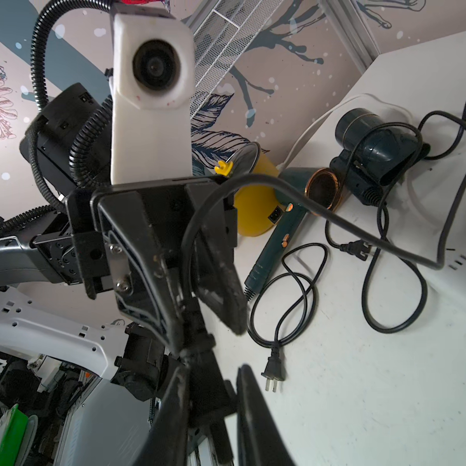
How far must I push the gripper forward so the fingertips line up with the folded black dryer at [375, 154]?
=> About 13.0 inches along the axis.
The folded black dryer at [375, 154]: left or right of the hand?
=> Right, as far as I can tell.
